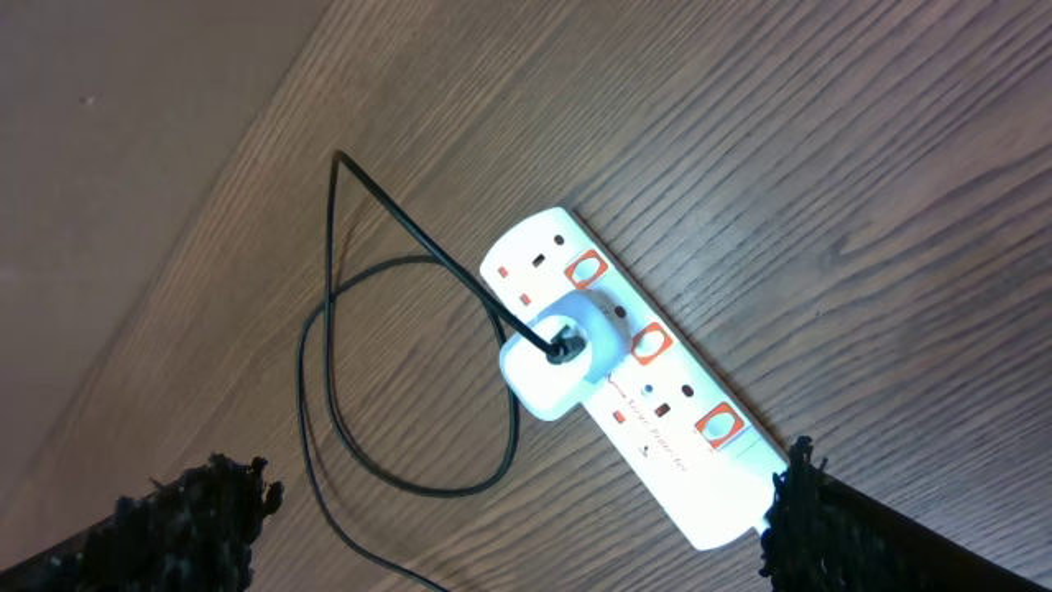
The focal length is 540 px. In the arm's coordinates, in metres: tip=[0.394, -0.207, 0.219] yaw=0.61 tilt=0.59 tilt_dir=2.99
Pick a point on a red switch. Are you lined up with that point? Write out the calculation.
Red switch: at (650, 346)
Going straight down, the gripper lands at: (699, 342)
Gap right in the image ≈ -0.022 m
Gap up in the image ≈ 0.000 m
Image right, in the arm's axes = (cos(yaw), sin(yaw)) = (cos(0.61), sin(0.61)) = (0.820, 0.573)
Image up, in the arm's axes = (-sin(yaw), cos(yaw)) = (-0.573, 0.820)
Move = gap right * image right + gap up * image up = -0.022 * (0.820, 0.573) + 0.000 * (-0.573, 0.820) = (-0.018, -0.013) m
Target = tip + move = (0.394, -0.207) + (-0.018, -0.013) = (0.376, -0.220) m
Distance to move = sqrt((-0.018)^2 + (-0.013)^2) = 0.022 m
Lined up (within 0.02 m)? 0.022 >= 0.02, so no
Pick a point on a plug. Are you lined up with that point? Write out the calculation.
Plug: at (551, 359)
Going straight down, the gripper lands at: (699, 342)
Gap right in the image ≈ -0.056 m
Gap up in the image ≈ -0.002 m
Image right, in the arm's axes = (cos(yaw), sin(yaw)) = (cos(0.61), sin(0.61)) = (0.820, 0.573)
Image up, in the arm's axes = (-sin(yaw), cos(yaw)) = (-0.573, 0.820)
Move = gap right * image right + gap up * image up = -0.056 * (0.820, 0.573) + (-0.002) * (-0.573, 0.820) = (-0.045, -0.034) m
Target = tip + move = (0.394, -0.207) + (-0.045, -0.034) = (0.349, -0.241) m
Distance to move = sqrt((-0.045)^2 + (-0.034)^2) = 0.056 m
Lined up (within 0.02 m)? 0.056 >= 0.02, so no
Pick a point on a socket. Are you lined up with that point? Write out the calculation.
Socket: at (658, 411)
Going straight down, the gripper lands at: (699, 342)
Gap right in the image ≈ -0.017 m
Gap up in the image ≈ -0.035 m
Image right, in the arm's axes = (cos(yaw), sin(yaw)) = (cos(0.61), sin(0.61)) = (0.820, 0.573)
Image up, in the arm's axes = (-sin(yaw), cos(yaw)) = (-0.573, 0.820)
Move = gap right * image right + gap up * image up = -0.017 * (0.820, 0.573) + (-0.035) * (-0.573, 0.820) = (0.006, -0.038) m
Target = tip + move = (0.394, -0.207) + (0.006, -0.038) = (0.400, -0.245) m
Distance to move = sqrt(0.006^2 + (-0.038)^2) = 0.038 m
Lined up (within 0.02 m)? 0.038 >= 0.02, so no
